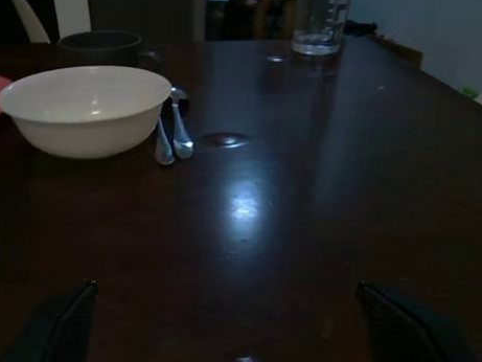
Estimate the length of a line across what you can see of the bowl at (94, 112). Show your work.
Actual size ≈ 12.7 cm
Opposite edges: (4, 112), (161, 112)
Size in pixels = 161 − 4 = 157 px
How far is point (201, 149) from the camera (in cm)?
39.0
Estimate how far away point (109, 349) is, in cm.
20.4
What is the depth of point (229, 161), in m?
0.369
